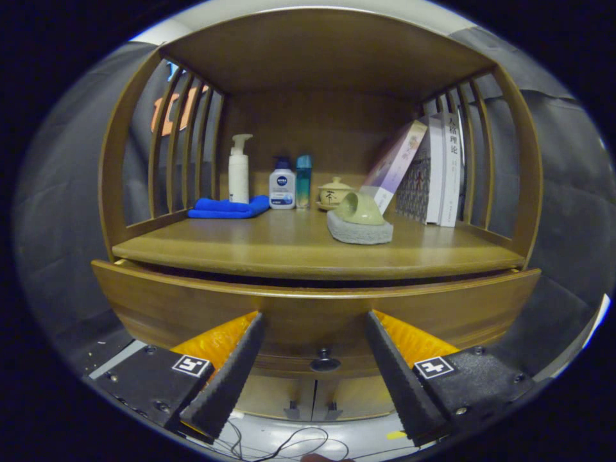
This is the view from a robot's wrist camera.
1. Tell me which of the white pump bottle at (239, 168) and the countertop at (262, 247) sits nearer to the lens.
countertop
2. Farther one, the surface at (377, 233) or the surface at (206, 189)?
surface at (206, 189)
3. Which is nearer in depth, the blue folded cloth at (229, 207) or the surface at (410, 316)?
surface at (410, 316)
4. Need to know the nearer one: the surface at (404, 315) or the lidded ceramic cup at (333, 190).
surface at (404, 315)
5. I'd like the distance from the camera to the surface at (330, 283). I need it in millimeters. Leave out the unit.
170
6. Can you tell if the surface at (402, 233) is more than 100 mm away from the camera?
Yep
